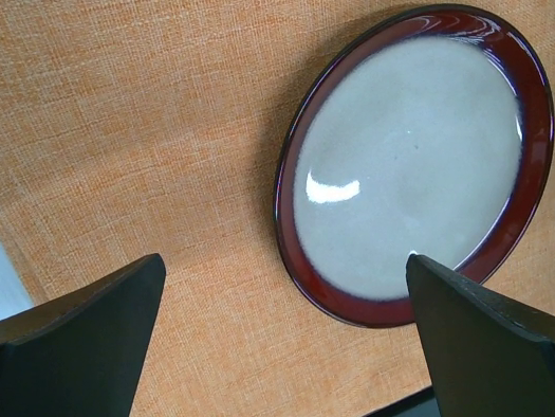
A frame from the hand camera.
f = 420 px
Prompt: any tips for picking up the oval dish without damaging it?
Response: Grip it gently by the rim and keep it level, since the glossy surface could be slippery and may chip if dropped.

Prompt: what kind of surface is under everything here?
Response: It's an orange-tan surface with a woven, fabric-like texture.

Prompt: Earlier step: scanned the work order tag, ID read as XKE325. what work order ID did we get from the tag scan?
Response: The work order ID from the tag scan was XKE325.

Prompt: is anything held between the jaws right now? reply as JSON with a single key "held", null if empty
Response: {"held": null}

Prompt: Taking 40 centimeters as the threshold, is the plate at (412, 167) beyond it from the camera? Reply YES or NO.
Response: NO

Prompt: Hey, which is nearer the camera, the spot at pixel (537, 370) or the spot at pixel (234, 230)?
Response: The spot at pixel (537, 370) is the nearer one.

